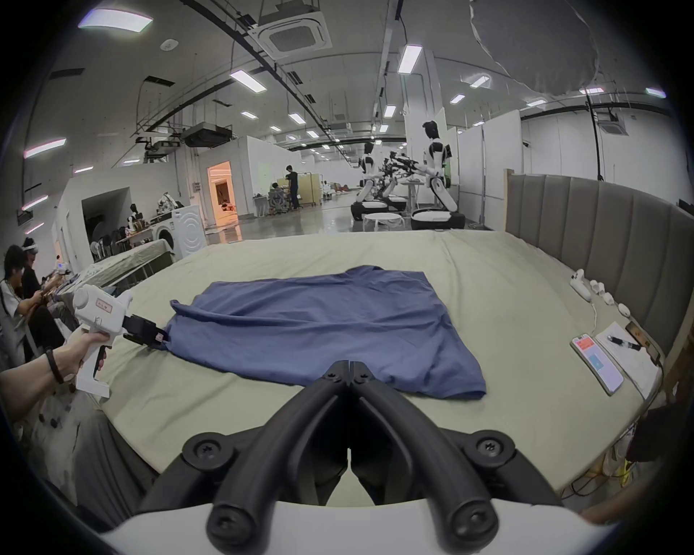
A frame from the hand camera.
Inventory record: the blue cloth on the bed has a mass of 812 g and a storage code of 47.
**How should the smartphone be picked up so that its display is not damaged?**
Gently, by its side edges.

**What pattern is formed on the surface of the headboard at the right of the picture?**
The headboard is divided into upright padded panels by vertical seams.

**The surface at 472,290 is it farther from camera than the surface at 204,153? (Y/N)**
N

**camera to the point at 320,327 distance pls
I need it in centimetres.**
35.9

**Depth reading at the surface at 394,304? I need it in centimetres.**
40.8

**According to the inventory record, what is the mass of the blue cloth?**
The mass of the blue cloth is recorded as 812 g.

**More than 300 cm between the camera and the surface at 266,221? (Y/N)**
Y

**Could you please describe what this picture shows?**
A wide-angle view shows a blue cloth on a bed with a pale cover, a person using a white and black hand-held gripper at the left, and a large indoor workspace with robots in the background.

